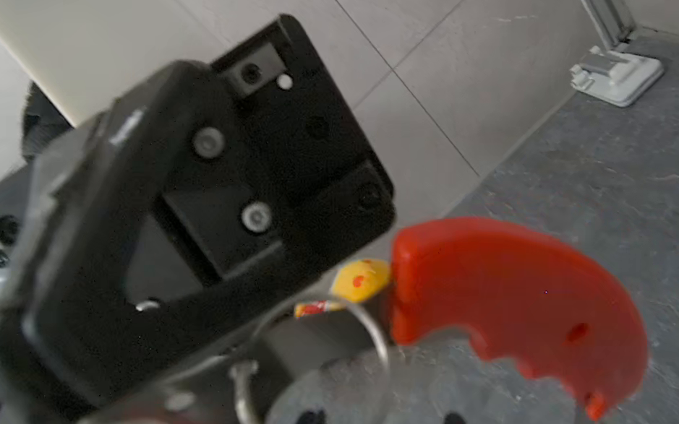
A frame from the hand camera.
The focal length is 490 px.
Query: Tell me the distance from the viewpoint to the spot at pixel <126, 126>.
Result: roughly 10.4 cm
Query: For the spot at pixel <86, 168> and the spot at pixel <534, 218>, which is farther from the camera?
Result: the spot at pixel <534, 218>
Query: What depth does the camera see the spot at pixel <372, 179> at?
Result: roughly 14.2 cm
Query: what depth is the spot at pixel <105, 286> at
Result: roughly 8.0 cm
Query: quick q: the spot at pixel <77, 194> under 6 cm from the cam?
Result: no
Query: Estimate how far the spot at pixel <534, 218> lies from the spot at pixel <372, 179> in the physical scene.
Result: roughly 46.6 cm
